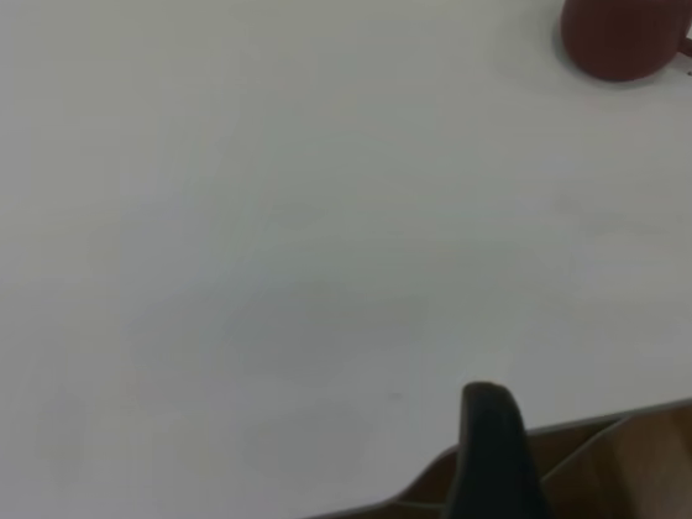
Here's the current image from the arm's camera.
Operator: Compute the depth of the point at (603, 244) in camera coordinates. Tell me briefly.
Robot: Depth: 50.6 cm.
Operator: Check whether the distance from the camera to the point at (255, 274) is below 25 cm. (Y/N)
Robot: N
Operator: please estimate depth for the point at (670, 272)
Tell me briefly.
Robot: Approximately 49.5 cm.
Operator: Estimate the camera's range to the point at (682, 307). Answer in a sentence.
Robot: It's 48.5 cm away.
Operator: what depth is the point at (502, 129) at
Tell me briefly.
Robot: Depth: 54.8 cm.
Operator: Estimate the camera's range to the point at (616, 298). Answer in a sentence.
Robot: The point at (616, 298) sits about 48.8 cm away.
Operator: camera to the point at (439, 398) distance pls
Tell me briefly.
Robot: Somewhere near 46.3 cm.
